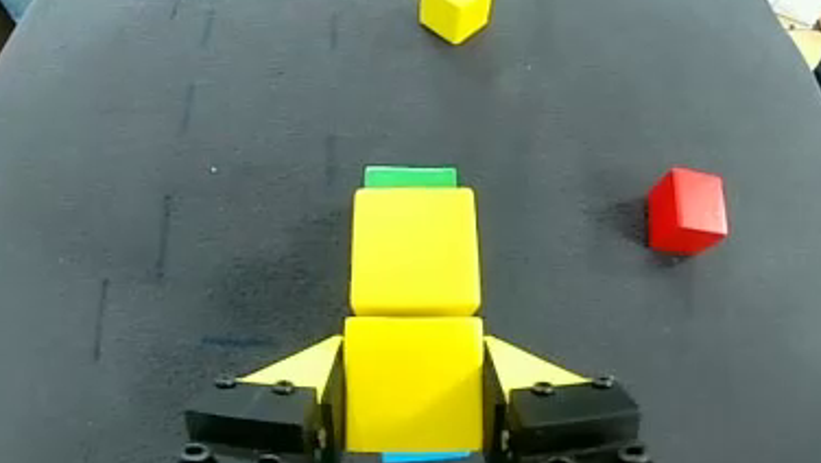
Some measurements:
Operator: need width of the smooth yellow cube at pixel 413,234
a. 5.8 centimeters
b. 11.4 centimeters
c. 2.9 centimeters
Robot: c
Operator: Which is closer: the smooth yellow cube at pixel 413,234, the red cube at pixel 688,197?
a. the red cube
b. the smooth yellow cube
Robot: b
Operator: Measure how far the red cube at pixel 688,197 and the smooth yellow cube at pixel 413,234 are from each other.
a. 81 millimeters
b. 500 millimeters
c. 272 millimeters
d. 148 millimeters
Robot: d
